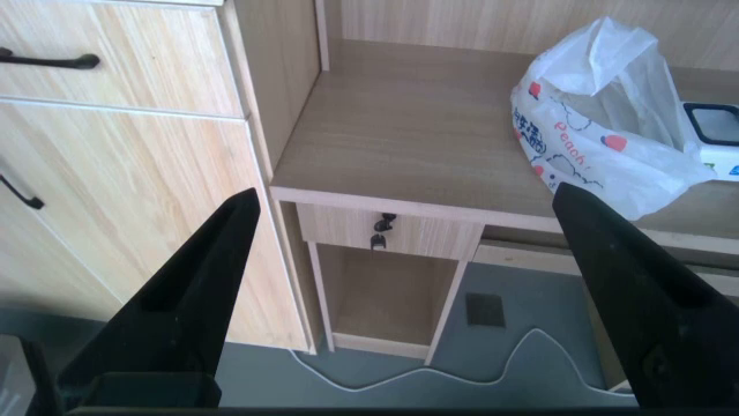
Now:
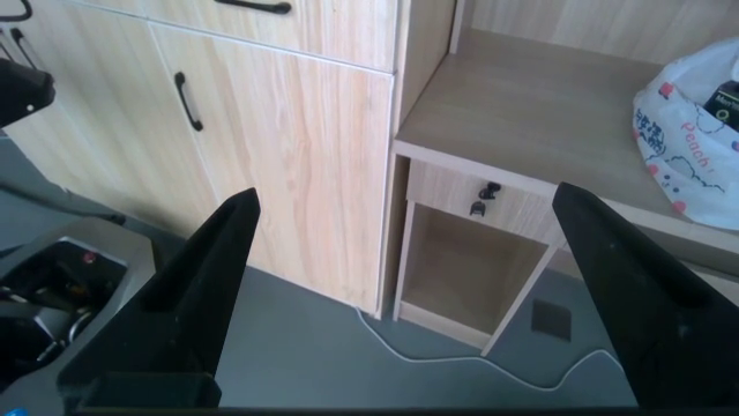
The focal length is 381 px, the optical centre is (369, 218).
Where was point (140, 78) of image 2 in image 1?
out of view
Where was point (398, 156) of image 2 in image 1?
[282, 202]
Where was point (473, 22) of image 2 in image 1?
[344, 32]
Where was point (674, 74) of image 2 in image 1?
[539, 71]
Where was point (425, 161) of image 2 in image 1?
[310, 203]
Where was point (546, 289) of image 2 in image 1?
[474, 281]
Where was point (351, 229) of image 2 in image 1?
[255, 279]
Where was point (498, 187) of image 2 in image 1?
[393, 216]
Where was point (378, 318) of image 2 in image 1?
[313, 353]
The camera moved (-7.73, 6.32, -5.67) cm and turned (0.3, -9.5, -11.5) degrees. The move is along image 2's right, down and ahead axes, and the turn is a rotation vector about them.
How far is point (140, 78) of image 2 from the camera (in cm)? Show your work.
In image 1: out of view, so can't triangulate
Depth by eye: about 72.8 cm
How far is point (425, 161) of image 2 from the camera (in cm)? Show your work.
In image 1: (310, 203)
Lens distortion: small
With the camera's turn undone = (310, 203) rotated by (-0.3, 9.5, 11.5) degrees = (377, 200)
Disparity in x = 377 - 425 = -48 px
Pixels from centre = 377 - 369 = 8 px
Depth = (focal length * move right - pixels from centre * move ahead) / disparity = (381 * (-7.73) - 8 * (-5.67)) / (-48) = (-2945.13 - (-45.36)) / (-48) = -2899.77 / (-48) = 60.4 cm
